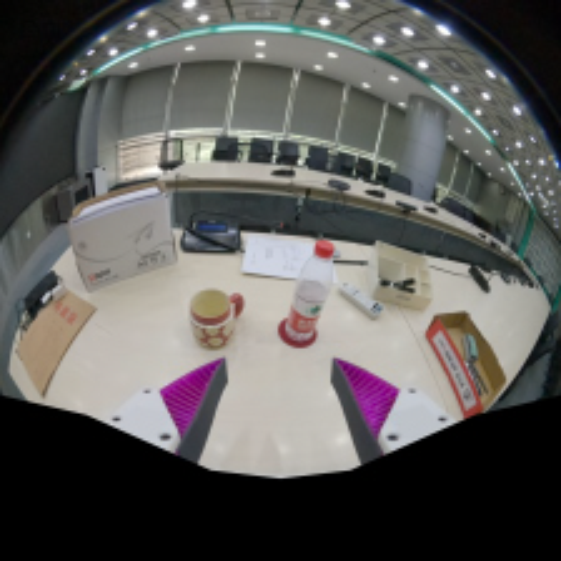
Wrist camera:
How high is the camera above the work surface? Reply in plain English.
The camera is 38.5 cm above the work surface.
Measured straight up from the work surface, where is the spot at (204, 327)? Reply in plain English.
Measured up from the work surface, the spot at (204, 327) is at 7.1 cm.
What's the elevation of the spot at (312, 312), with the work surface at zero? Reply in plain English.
The spot at (312, 312) is 10.2 cm above the work surface.
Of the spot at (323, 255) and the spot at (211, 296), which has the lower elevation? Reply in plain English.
Of the spot at (323, 255) and the spot at (211, 296), the spot at (211, 296) is lower.
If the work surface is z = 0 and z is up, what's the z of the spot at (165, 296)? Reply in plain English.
Relative to the work surface, the height of the spot at (165, 296) is 0.0 cm.
